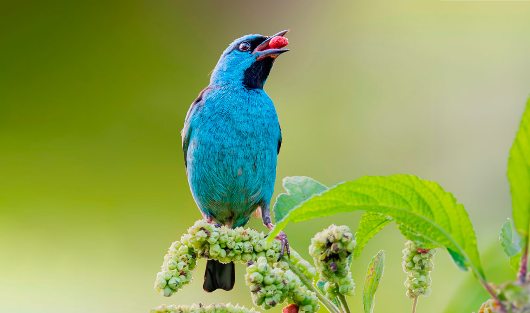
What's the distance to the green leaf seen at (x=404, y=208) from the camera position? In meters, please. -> 0.287 meters
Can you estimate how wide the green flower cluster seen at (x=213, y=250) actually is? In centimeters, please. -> 2.1 centimeters
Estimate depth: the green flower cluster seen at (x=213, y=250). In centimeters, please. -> 33.4 centimeters
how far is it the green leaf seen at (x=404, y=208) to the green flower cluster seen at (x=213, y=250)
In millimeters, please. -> 100 millimeters
